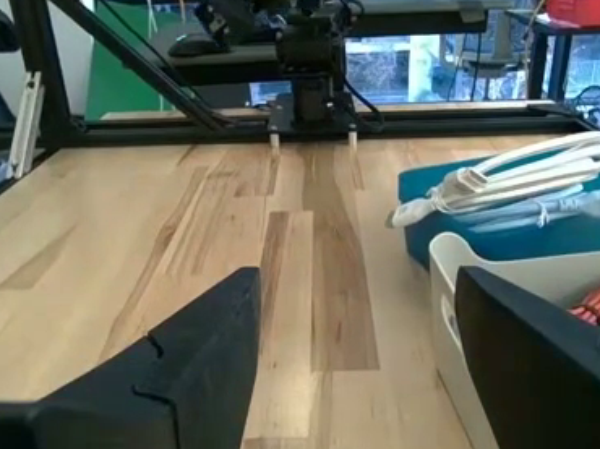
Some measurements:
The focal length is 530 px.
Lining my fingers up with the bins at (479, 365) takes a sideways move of 2 cm right.
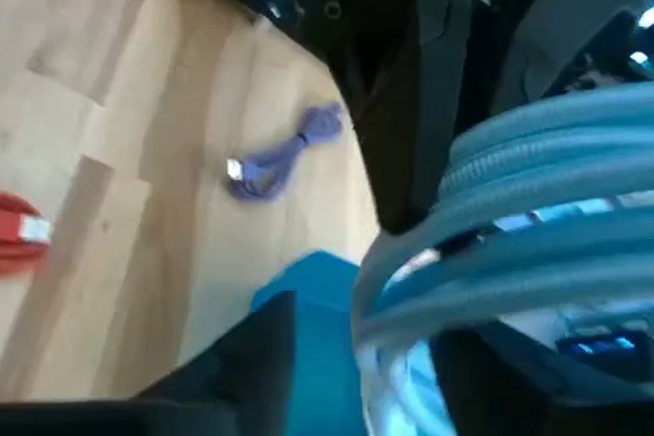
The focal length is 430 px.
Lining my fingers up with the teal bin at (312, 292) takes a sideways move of 2 cm left.
